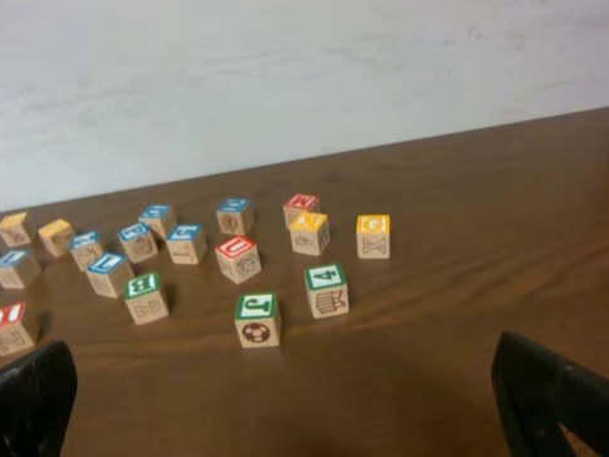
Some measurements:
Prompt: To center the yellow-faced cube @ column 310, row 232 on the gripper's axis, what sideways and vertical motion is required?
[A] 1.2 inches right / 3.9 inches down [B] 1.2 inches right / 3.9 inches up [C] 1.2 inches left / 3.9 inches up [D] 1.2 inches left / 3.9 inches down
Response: A

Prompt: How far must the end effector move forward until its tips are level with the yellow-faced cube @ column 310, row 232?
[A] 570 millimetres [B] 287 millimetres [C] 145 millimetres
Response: B

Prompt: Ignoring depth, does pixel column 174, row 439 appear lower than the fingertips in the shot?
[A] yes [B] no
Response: A

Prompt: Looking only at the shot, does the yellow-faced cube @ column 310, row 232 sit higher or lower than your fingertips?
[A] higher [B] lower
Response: A

